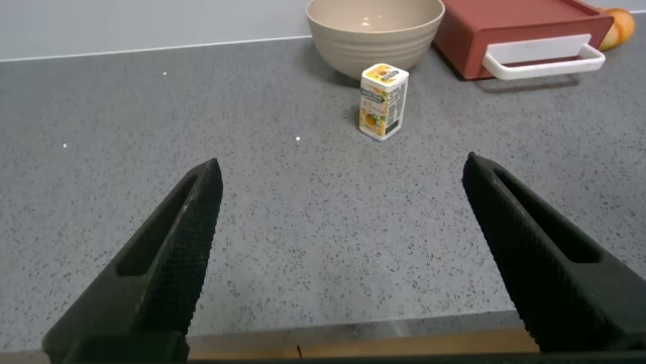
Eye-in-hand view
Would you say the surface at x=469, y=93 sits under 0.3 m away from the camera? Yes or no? No
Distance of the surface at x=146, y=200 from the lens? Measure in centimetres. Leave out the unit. 35.6
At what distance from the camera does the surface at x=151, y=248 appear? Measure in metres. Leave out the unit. 0.080
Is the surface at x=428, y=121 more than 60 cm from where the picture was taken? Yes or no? No
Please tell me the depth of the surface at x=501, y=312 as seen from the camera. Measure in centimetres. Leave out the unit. 25.5
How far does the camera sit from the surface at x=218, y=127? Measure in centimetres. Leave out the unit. 44.3
